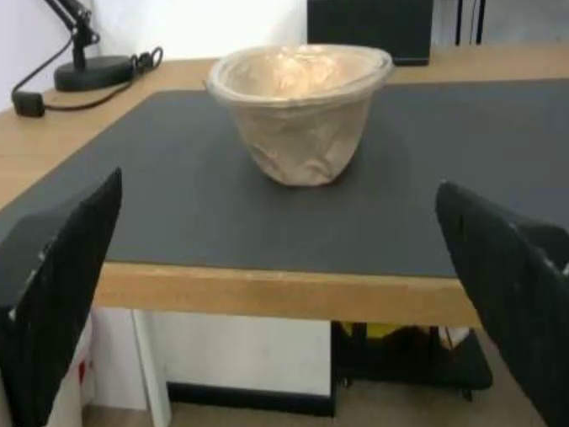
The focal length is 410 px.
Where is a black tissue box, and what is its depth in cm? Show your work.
Pixel: (388, 18)
Opposite edges: (307, 24), (431, 24)
Span in pixels = 431 - 307 = 124 px
Actual span ~ 19.4 cm
Distance from the camera = focal length * actual span / span in pixels = 410 * 19.4 / 124 = 64.1 cm
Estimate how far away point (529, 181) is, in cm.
31.2
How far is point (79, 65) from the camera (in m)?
0.745
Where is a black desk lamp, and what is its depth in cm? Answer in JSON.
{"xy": [82, 75], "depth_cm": 70.4}
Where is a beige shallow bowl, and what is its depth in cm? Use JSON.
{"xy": [298, 100], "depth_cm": 26.1}
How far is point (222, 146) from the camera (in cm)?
43.2
